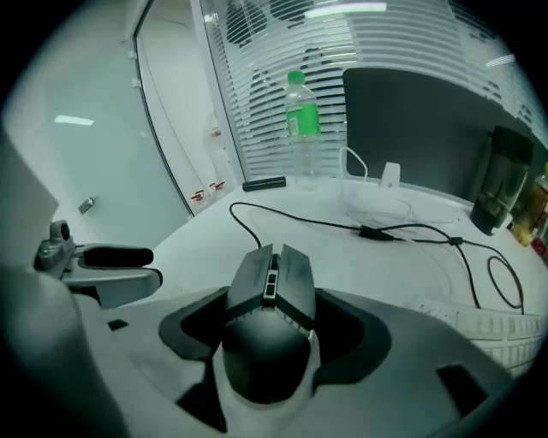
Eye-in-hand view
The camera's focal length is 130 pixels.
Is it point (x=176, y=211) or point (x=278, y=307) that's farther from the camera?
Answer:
point (x=176, y=211)
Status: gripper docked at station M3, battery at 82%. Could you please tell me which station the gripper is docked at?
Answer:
Station M3.
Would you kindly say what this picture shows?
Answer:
It shows a wide-angle view of a white desk with a dark computer mouse near the gripper, a black cable, and several bottles.
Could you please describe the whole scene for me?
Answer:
A white desk stands in front of a glass partition with horizontal blinds, with a frosted glass door to the left. On the desk are a black cable, a clear bottle with a green cap, a white keyboard and more drink containers on the right. A dark angular mouse sits near the gripper at the bottom of the view.
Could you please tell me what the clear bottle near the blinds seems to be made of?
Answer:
It seems to be made of clear plastic.
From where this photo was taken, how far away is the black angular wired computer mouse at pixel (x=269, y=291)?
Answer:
3.6 in
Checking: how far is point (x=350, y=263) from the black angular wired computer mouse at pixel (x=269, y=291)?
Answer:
3.7 in
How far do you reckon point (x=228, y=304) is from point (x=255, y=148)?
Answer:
17.9 in
